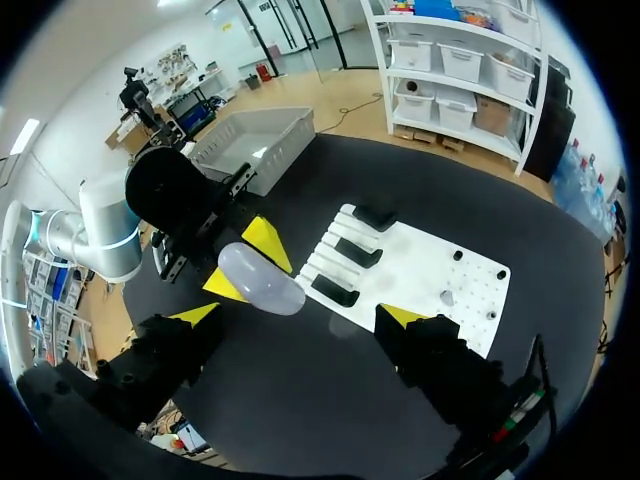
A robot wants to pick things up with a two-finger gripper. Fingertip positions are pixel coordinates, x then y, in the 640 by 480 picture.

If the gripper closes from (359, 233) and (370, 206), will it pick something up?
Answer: Yes

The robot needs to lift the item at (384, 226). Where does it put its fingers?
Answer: [[349, 218], [400, 222]]

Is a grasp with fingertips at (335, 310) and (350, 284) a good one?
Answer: Yes

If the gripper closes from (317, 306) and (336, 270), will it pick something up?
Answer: Yes

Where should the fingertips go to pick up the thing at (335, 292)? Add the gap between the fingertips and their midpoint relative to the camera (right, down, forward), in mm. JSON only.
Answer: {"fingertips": [[328, 308], [345, 281]], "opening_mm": 42, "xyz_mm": [39, 79, 265]}

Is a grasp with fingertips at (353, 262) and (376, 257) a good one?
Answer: No

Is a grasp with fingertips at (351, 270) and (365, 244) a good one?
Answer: Yes

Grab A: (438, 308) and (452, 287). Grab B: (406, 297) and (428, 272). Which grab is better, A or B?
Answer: A

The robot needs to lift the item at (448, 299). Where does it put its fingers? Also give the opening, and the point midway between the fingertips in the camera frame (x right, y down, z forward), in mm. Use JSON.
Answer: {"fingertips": [[440, 307], [453, 289]], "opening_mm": 31, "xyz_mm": [175, 82, 215]}

